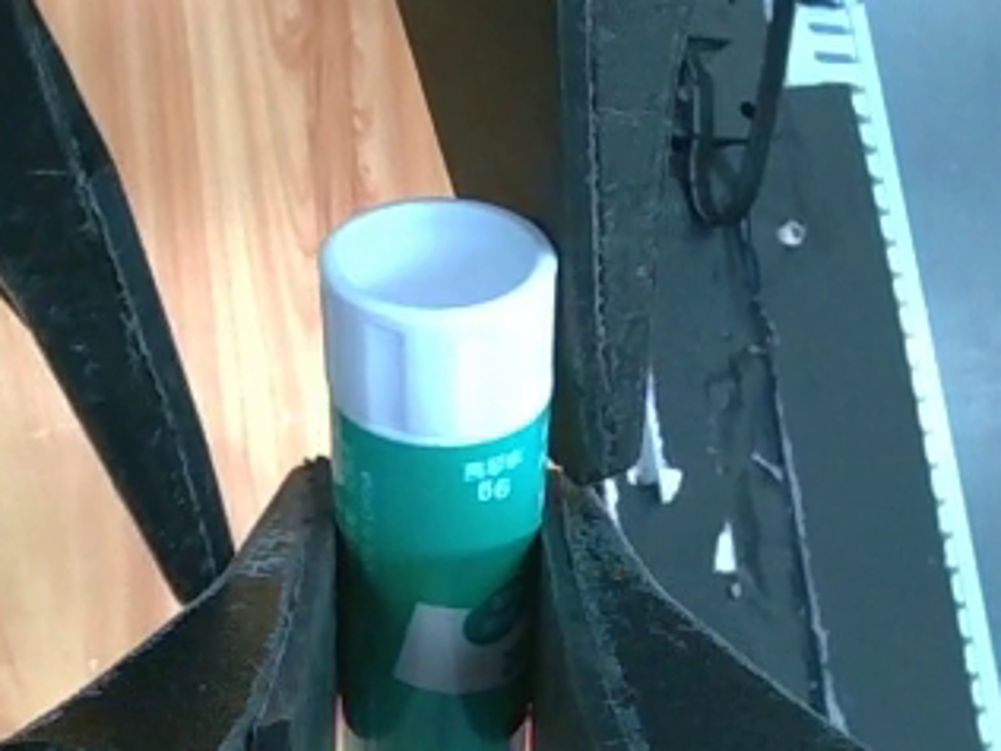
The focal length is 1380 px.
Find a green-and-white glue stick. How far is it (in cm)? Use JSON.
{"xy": [438, 267], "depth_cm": 10.9}
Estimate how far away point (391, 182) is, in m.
0.39
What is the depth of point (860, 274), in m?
0.45
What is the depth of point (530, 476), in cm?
11.6
